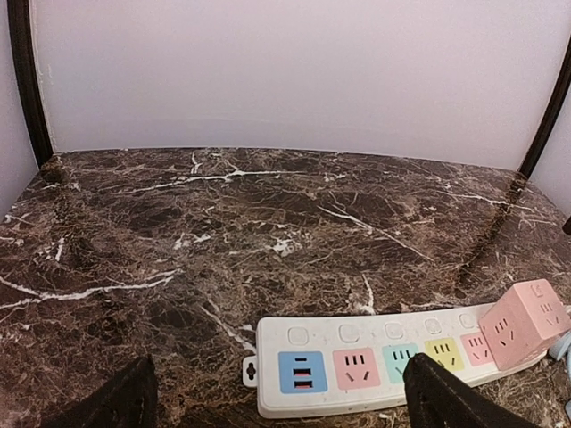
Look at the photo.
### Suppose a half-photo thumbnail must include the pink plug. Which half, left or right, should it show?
Right.

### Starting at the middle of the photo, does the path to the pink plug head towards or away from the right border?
Towards.

